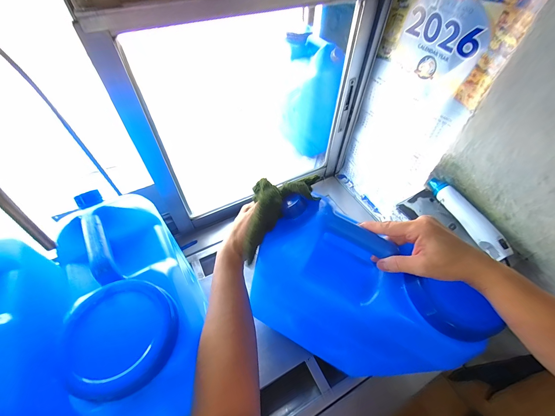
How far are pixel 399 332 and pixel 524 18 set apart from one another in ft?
1.847

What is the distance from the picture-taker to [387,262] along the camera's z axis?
1.089ft

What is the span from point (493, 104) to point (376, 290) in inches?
17.33

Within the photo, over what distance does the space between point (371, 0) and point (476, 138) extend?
0.415m

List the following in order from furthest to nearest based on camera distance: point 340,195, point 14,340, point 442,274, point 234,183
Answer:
point 234,183
point 340,195
point 14,340
point 442,274

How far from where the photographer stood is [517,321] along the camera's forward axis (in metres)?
0.281

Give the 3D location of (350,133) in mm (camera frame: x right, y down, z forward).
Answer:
(272, -274, 944)

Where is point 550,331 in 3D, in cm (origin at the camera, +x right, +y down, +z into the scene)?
(28.2, 12.7, 26.3)

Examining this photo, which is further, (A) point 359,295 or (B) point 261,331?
(B) point 261,331

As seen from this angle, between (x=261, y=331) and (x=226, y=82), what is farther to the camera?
(x=226, y=82)

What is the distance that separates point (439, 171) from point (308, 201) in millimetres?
461

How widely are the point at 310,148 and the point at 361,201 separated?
359 millimetres

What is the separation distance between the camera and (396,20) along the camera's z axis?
65.1 cm

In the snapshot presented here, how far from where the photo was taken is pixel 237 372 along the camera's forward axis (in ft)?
0.996

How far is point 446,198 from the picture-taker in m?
0.609

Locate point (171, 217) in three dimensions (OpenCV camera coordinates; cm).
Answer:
(-34.0, 3.1, 81.7)

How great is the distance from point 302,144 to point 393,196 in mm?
495

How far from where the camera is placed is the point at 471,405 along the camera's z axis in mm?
1150

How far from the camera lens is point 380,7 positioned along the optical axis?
0.638 metres

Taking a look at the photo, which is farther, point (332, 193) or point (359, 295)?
point (332, 193)

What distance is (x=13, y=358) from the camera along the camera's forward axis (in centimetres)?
32.7

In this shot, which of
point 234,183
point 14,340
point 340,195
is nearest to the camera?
point 14,340

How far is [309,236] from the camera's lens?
0.355 metres
